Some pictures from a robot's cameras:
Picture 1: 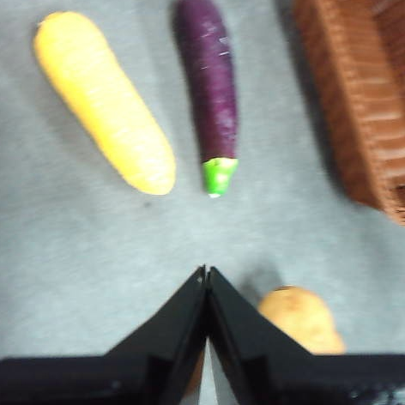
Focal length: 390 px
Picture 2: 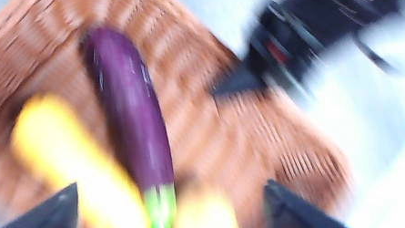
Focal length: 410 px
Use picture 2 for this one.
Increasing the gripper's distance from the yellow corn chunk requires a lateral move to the right.
